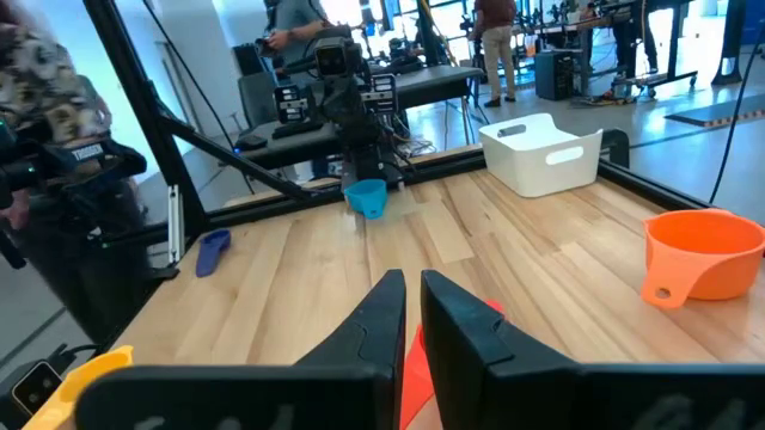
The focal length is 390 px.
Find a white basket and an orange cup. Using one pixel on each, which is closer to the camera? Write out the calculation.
White basket: at (540, 159), depth ≈ 57.2 cm
Orange cup: at (705, 244), depth ≈ 37.1 cm
Comparison: 37.1 < 57.2
Closer: orange cup
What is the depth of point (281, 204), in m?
0.777
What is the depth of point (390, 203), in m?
0.708
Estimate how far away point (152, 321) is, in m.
0.511
